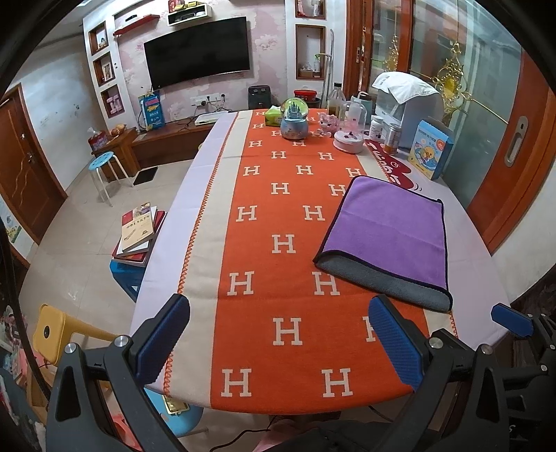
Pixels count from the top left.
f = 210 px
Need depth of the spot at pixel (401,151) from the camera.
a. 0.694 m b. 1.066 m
a
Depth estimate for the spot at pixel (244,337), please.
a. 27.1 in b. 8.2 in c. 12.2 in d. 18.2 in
c
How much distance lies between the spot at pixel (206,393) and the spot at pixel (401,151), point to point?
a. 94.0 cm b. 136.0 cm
a
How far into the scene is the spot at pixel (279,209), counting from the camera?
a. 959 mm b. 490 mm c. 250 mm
b
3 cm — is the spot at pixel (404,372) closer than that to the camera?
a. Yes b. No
b
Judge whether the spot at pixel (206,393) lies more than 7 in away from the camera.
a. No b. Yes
b
